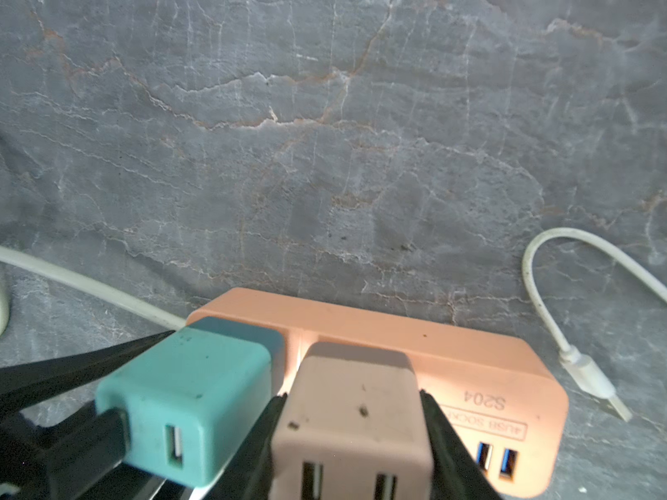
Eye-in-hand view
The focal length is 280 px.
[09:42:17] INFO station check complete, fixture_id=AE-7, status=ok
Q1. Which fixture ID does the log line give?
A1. The fixture ID is AE-7.

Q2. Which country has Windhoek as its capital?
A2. Windhoek is the capital of Namibia.

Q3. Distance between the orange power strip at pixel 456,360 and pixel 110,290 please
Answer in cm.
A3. 20.3 cm or so.

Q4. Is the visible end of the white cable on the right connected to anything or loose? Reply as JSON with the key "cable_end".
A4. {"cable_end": "loose"}

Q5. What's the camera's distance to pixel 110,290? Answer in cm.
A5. Looks like 18.5 cm.

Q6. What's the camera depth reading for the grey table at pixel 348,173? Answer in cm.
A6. Looks like 13.9 cm.

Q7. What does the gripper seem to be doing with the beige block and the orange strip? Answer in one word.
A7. Plugging

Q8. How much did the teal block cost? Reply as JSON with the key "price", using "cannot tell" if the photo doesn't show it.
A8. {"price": "cannot tell"}

